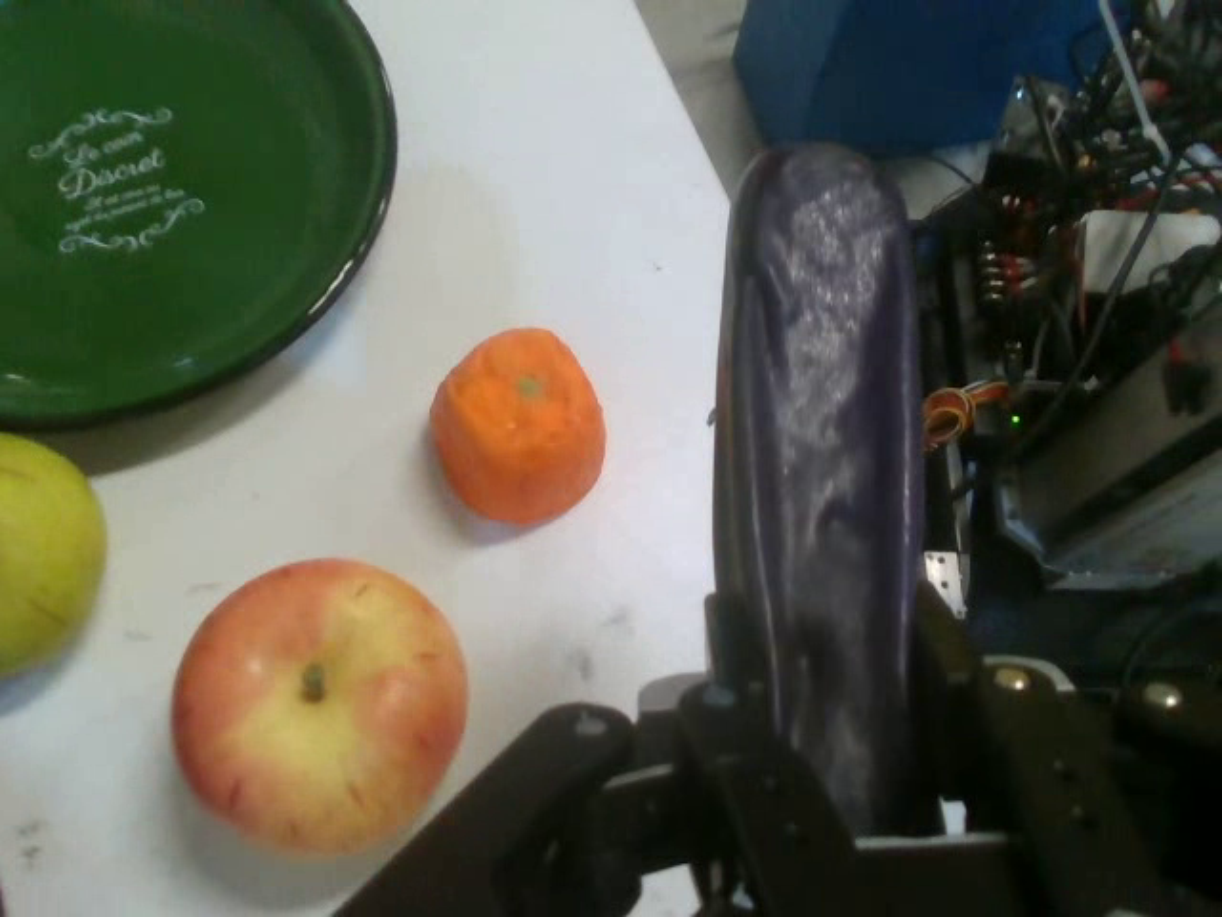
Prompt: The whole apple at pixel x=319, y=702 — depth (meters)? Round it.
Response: ~0.31 meters

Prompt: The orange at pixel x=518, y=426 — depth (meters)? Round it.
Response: ~0.38 meters

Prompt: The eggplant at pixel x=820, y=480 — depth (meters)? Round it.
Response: ~0.17 meters

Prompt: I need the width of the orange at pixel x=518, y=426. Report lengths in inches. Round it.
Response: ~2 inches

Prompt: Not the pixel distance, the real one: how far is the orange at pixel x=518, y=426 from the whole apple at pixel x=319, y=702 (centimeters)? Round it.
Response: ~11 centimeters

